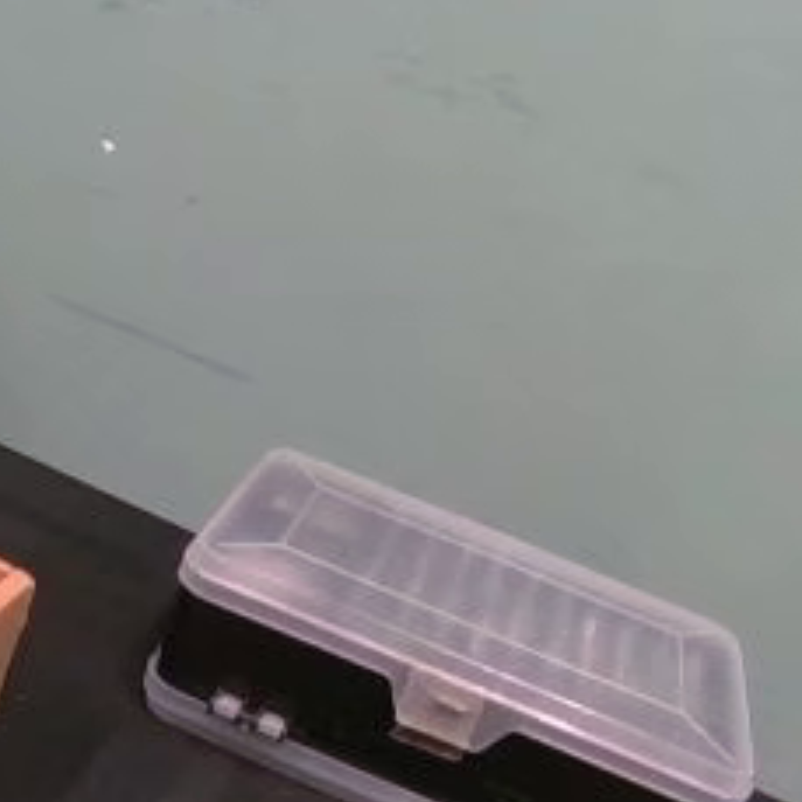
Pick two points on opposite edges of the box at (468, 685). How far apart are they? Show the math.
Actual size: about 15.1 cm
Edges: (184, 566), (743, 801)
Apparent size = sqrt((743 - 184)^2 + (801 - 566)^2) = 606 px
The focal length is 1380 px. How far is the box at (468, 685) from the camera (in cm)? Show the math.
Depth = focal length * actual size / apparent size = 1380 * 15.1 / 606 = 34.4 cm
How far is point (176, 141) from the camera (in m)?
0.700
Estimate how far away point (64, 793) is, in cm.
33.2
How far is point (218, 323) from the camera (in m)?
0.726
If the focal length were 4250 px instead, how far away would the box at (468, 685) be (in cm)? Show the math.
Depth = focal length * actual size / apparent size = 4250 * 15.1 / 606 = 105.9 cm
